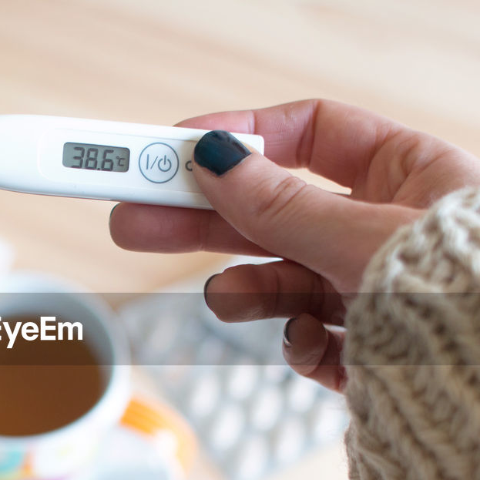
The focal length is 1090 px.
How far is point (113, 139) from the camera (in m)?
0.311
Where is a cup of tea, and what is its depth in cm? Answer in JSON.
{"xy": [35, 400], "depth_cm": 38.1}
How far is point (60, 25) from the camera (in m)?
0.475
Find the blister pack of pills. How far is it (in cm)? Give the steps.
Location: (230, 385)
Endpoints: (132, 300), (311, 450)
Apparent size = sqrt((311 - 132)^2 + (450 - 300)^2) = 234 px
Physical size: about 8.7 cm
Depth = focal length * physical size / apparent size = 1090 * 8.7 / 234 = 40.5 cm
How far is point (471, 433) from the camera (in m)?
0.257
